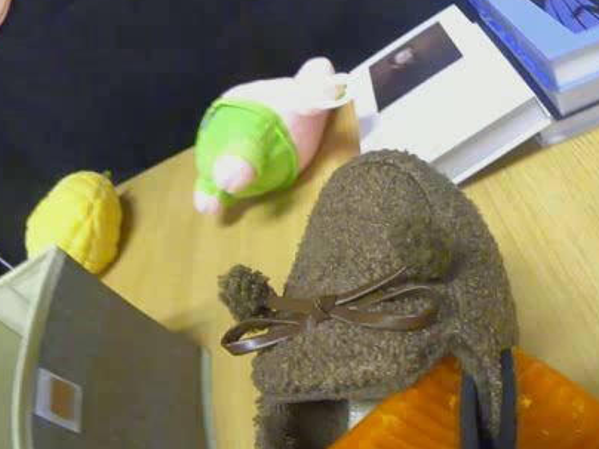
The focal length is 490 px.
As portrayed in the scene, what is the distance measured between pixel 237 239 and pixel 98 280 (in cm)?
20.7

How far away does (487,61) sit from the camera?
39.4cm

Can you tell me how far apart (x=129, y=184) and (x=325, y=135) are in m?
0.42

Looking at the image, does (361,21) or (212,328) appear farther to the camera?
(361,21)

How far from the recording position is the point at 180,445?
31.5 centimetres

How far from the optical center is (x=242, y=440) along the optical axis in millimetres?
334

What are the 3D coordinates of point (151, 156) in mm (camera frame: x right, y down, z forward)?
(-288, -132, 894)

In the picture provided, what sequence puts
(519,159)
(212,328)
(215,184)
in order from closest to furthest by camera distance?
(519,159), (212,328), (215,184)

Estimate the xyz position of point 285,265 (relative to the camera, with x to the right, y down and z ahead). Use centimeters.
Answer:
(-1.5, 4.4, 45.3)

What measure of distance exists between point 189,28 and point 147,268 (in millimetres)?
418

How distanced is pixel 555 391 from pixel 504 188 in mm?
301

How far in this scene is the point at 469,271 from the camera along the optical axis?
0.495ft

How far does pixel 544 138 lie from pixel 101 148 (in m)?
0.80

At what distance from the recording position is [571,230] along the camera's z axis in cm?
30.7

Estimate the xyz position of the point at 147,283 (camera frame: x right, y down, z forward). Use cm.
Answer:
(-18.6, 8.3, 56.1)

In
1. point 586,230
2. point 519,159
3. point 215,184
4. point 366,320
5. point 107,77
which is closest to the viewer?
point 366,320

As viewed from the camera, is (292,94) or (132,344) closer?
(132,344)

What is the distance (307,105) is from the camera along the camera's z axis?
0.46m

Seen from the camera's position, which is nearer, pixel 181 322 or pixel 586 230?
pixel 586 230

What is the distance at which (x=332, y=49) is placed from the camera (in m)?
0.72

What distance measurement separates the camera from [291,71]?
0.75 metres

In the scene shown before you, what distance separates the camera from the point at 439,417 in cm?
10.7

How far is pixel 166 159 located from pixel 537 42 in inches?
28.54
